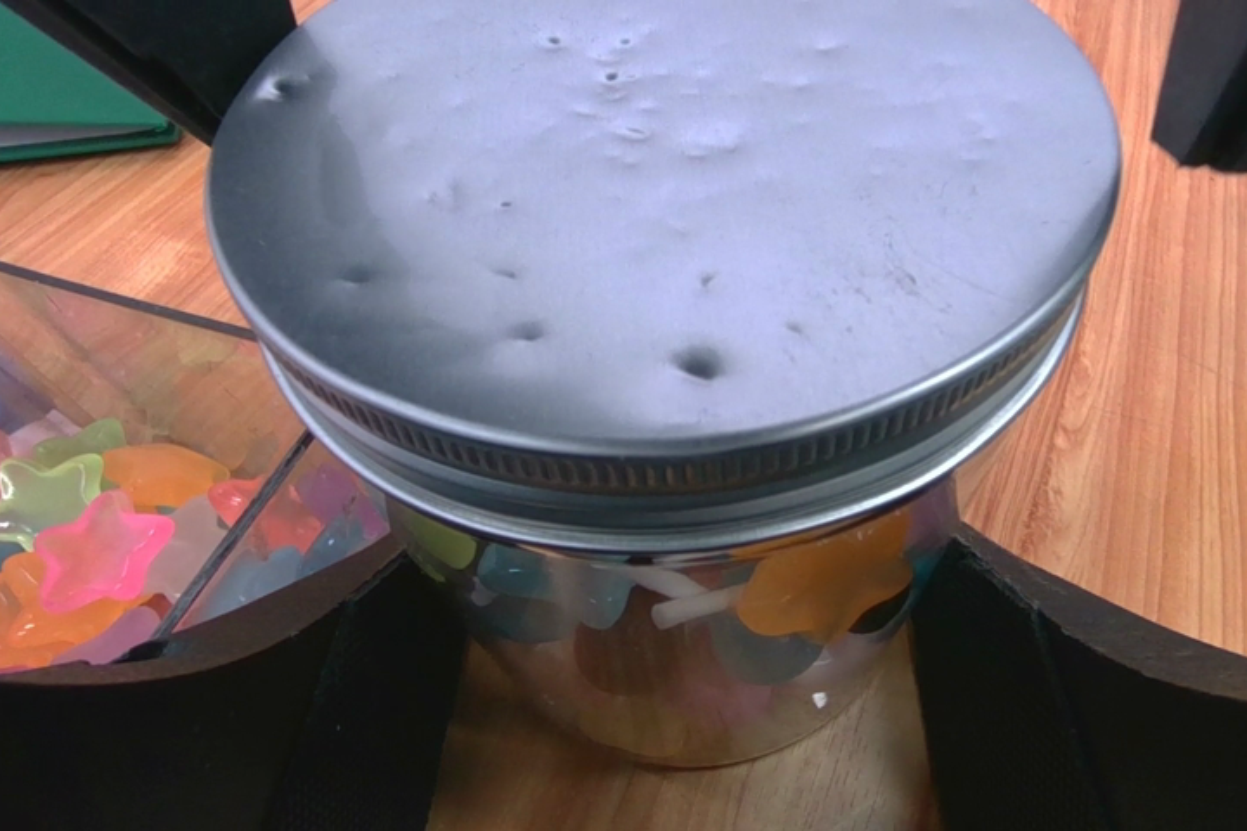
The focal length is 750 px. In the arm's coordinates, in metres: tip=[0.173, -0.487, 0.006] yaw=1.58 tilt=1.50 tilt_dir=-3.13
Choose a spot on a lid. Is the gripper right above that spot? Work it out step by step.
Lid: at (655, 250)
Going straight down, the gripper lands at: (690, 514)
Offset right in the picture ≈ 0.002 m
Offset up in the picture ≈ -0.028 m, ignoring height (the point only appears above the landing spot because of the viewpoint)
Picture right, in the arm's axes = (cos(yaw), sin(yaw)) = (cos(1.58), sin(1.58)) = (-0.009, 1.000)
Picture up, in the arm's axes = (-sin(yaw), cos(yaw)) = (-1.000, -0.009)
Move = offset right × picture right + offset up × picture up = 0.002 × (-0.009, 1.000) + (-0.028) × (-1.000, -0.009) = (0.028, 0.002) m
Target = tip + move = (0.173, -0.487) + (0.028, 0.002) = (0.201, -0.485) m
Distance to move = √(0.028² + 0.002²) = 0.028 m
Lined up (within 0.02 m)? 0.028 ≥ 0.02, so no
